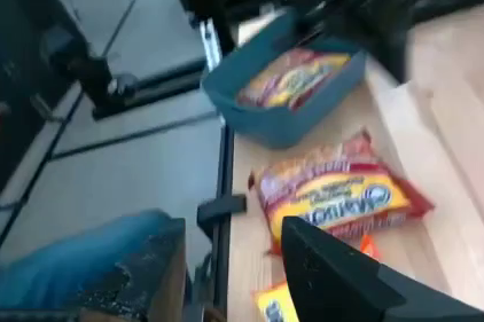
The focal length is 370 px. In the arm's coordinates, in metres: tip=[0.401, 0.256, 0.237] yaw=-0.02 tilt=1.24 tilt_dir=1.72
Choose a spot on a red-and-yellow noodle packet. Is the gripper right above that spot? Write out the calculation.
Red-and-yellow noodle packet: pixel (334, 187)
Going straight down, the gripper lands: below the picture
Error right in the picture ≈ 0.036 m
Error up in the picture ≈ 0.174 m
Picture right, in the arm's axes = (cos(yaw), sin(yaw)) = (cos(-0.02), sin(-0.02)) = (1.000, -0.020)
Picture up, in the arm's axes = (-sin(yaw), cos(yaw)) = (0.020, 1.000)
Move = error right × picture right + error up × picture up = 0.036 × (1.000, -0.020) + 0.174 × (0.020, 1.000) = (0.039, 0.173) m
Target = tip + move = (0.401, 0.256) + (0.039, 0.173) = (0.440, 0.429) m
Distance to move = √(0.039² + 0.173²) = 0.177 m
Lined up (within 0.02 m)? 0.177 ≥ 0.02, so no
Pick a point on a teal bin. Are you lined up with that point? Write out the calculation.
Teal bin: pixel (278, 126)
Going straight down, the gripper lands: below the picture
Error right in the picture ≈ 0.002 m
Error up in the picture ≈ 0.281 m
Picture right, in the arm's axes = (cos(yaw), sin(yaw)) = (cos(-0.02), sin(-0.02)) = (1.000, -0.020)
Picture up, in the arm's axes = (-sin(yaw), cos(yaw)) = (0.020, 1.000)
Move = error right × picture right + error up × picture up = 0.002 × (1.000, -0.020) + 0.281 × (0.020, 1.000) = (0.008, 0.281) m
Target = tip + move = (0.401, 0.256) + (0.008, 0.281) = (0.409, 0.537) m
Distance to move = √(0.008² + 0.281²) = 0.281 m
Lined up (within 0.02 m)? 0.281 ≥ 0.02, so no
